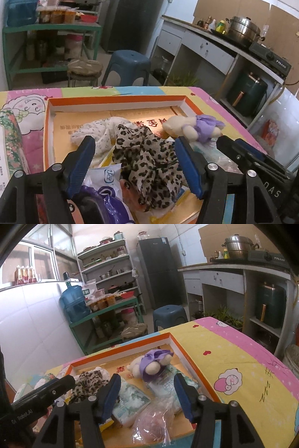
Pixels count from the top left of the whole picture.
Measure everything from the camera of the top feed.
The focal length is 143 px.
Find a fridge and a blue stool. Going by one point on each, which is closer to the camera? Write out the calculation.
Fridge: at (134, 7), depth ≈ 179.9 cm
Blue stool: at (127, 67), depth ≈ 98.7 cm
Compare the depths: 98.7 < 179.9
Answer: blue stool
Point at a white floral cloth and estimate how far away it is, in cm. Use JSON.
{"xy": [97, 130], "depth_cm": 18.0}
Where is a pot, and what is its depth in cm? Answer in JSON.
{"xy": [243, 27], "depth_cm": 69.0}
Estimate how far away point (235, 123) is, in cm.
36.9
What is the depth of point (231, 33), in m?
0.79
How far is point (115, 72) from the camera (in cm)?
109.8
